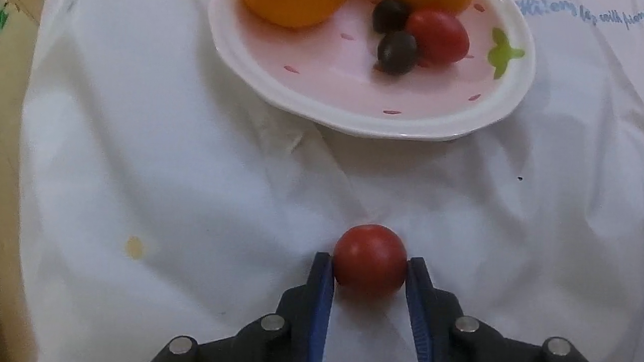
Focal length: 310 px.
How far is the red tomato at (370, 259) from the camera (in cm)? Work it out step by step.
Physical size ≈ 3.1 cm
Edge pixels: (370, 224), (370, 302)
Size in pixels = 302 − 224 = 78 px
Distance = focal length × physical size ÷ size in pixels = 310 × 3.1 ÷ 78 = 12.3 cm
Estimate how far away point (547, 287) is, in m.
0.14
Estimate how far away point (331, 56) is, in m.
0.16
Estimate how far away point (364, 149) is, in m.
0.15
